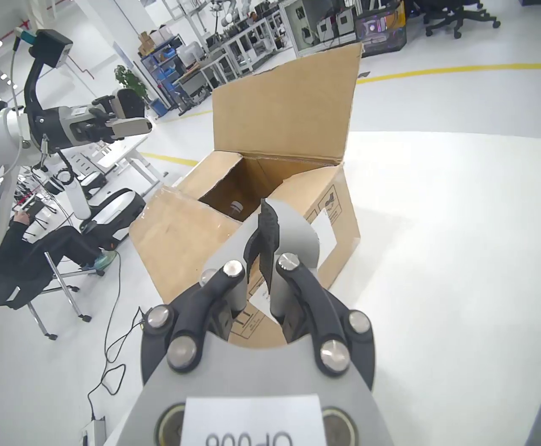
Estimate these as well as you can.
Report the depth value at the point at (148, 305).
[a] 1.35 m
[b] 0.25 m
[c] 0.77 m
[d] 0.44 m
a
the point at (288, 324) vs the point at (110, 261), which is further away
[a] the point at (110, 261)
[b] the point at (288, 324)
a
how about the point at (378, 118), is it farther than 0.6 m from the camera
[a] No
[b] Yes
b
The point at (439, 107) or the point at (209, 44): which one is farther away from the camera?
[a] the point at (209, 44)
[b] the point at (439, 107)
a
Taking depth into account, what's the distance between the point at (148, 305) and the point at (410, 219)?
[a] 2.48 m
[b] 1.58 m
b
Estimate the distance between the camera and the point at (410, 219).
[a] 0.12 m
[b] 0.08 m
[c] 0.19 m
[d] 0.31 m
d
